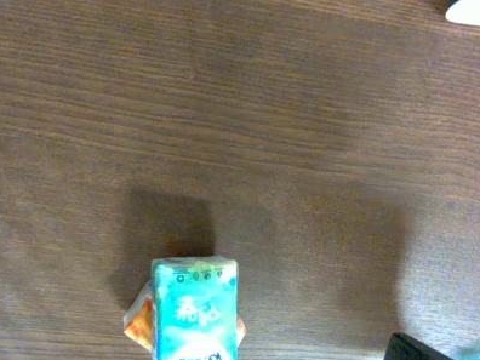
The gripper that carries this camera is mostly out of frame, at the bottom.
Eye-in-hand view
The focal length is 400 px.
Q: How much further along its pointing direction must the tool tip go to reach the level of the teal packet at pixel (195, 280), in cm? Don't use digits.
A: Thirteen centimetres.
